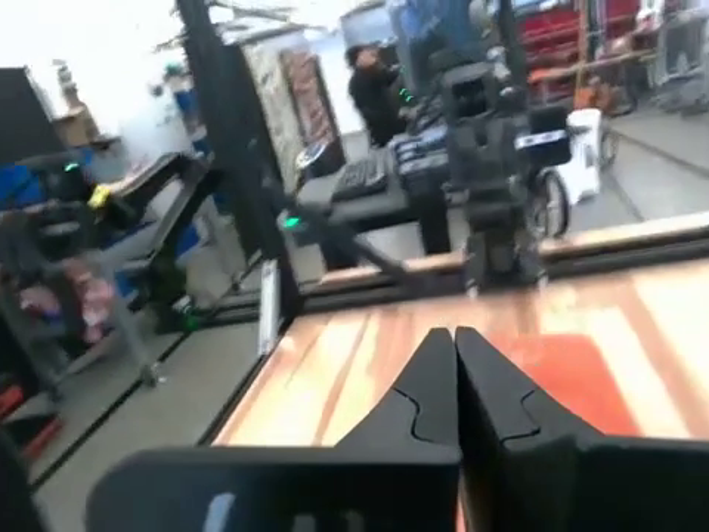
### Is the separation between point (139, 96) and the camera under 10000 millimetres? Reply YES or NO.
YES.

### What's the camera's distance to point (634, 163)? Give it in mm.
4133 millimetres.

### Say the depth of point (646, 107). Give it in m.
5.150 metres.

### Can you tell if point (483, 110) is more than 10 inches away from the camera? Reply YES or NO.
YES.

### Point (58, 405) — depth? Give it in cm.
267.5 centimetres.

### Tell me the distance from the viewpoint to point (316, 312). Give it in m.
0.850 metres.

